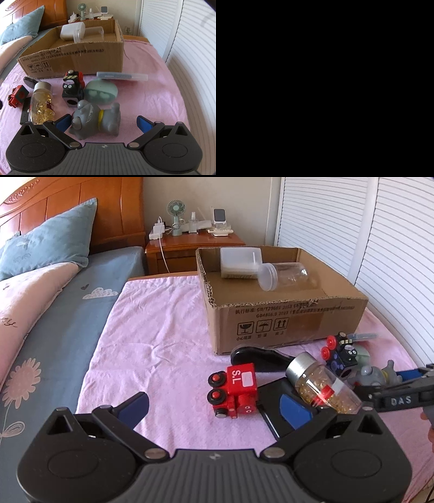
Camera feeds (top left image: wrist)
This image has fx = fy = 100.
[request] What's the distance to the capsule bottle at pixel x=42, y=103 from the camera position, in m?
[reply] Its depth is about 0.134m.
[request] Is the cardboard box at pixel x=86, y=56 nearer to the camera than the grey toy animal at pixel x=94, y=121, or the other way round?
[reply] The grey toy animal is the nearer one.
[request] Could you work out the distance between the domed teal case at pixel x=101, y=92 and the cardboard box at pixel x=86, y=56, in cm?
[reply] ~7.3cm
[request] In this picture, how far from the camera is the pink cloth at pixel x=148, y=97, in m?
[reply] Around 0.181m.
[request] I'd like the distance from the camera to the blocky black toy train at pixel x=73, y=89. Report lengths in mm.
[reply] Looks like 144mm.
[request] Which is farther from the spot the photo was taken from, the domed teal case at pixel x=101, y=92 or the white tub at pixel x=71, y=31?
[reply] Probably the white tub.
